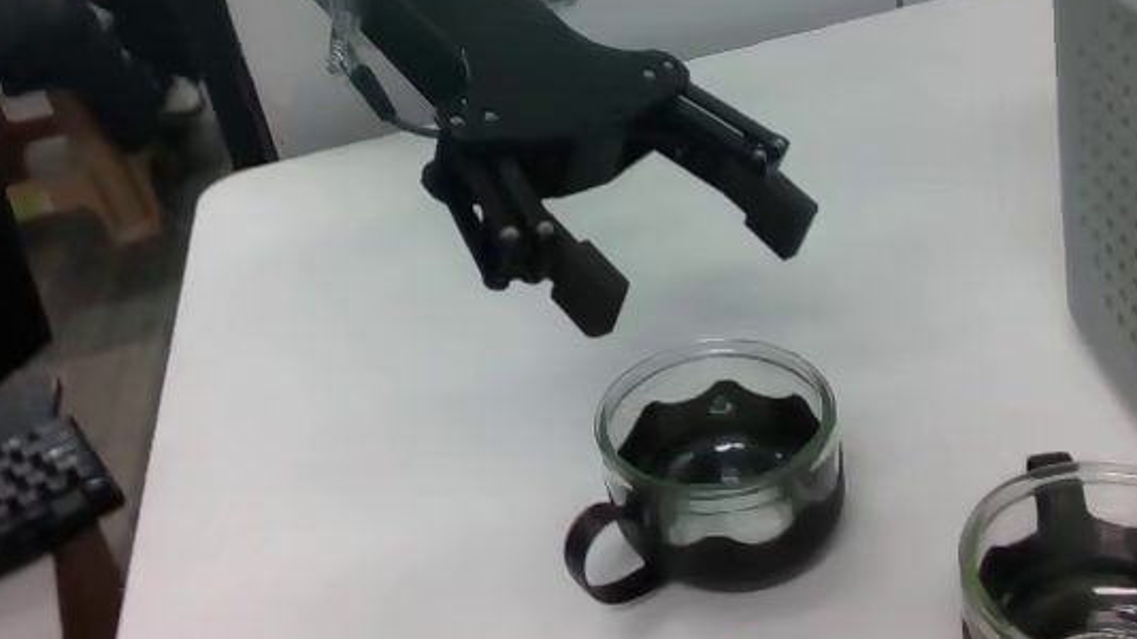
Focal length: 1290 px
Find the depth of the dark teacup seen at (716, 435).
42.3 centimeters

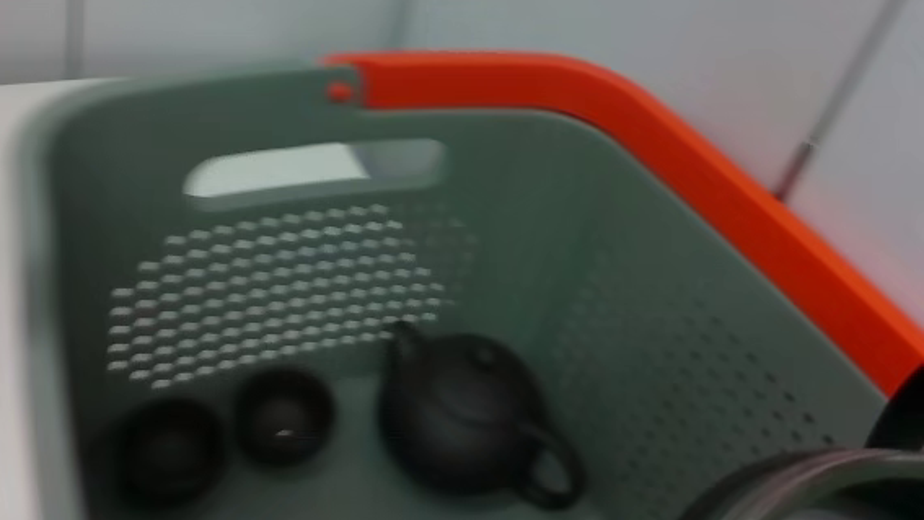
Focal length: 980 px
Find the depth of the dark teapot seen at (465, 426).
44.0 centimeters

